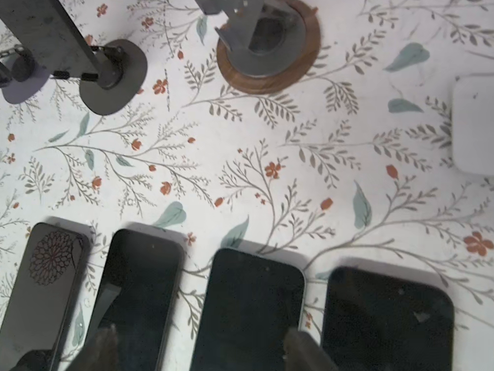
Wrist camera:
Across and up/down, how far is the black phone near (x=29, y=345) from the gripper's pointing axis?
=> 153 mm left and 184 mm down
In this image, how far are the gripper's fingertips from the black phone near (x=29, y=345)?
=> 275 mm
